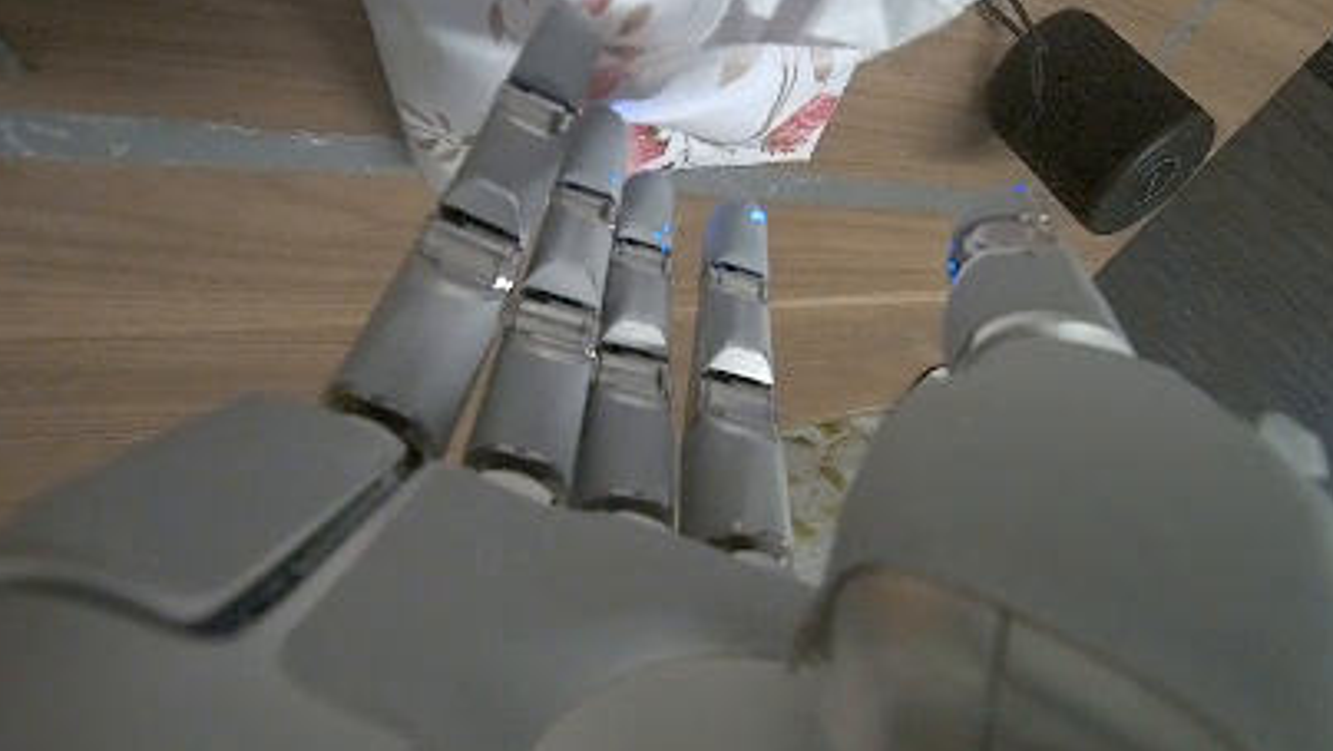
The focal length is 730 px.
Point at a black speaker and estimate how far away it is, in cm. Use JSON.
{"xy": [1106, 120], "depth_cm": 39.5}
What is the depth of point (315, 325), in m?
0.35
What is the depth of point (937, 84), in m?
0.43
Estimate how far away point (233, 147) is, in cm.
27.8
